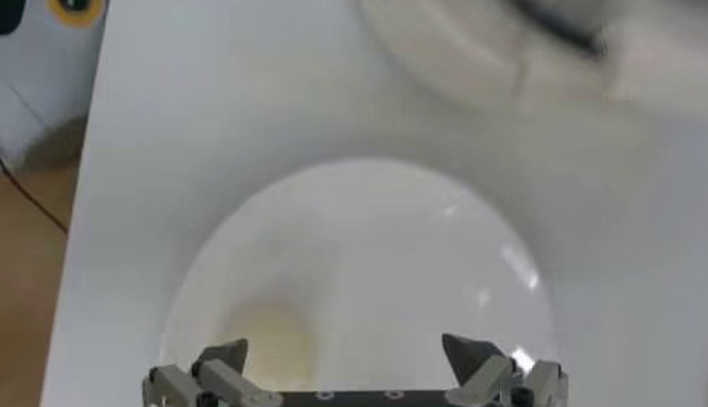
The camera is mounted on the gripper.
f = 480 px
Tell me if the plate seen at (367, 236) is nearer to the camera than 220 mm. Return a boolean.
False
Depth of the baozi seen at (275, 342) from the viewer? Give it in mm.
354 mm.
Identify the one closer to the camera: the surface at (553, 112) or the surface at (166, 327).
The surface at (166, 327).
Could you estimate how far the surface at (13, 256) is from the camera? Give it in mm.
945 mm.
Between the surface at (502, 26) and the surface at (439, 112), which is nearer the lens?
The surface at (502, 26).
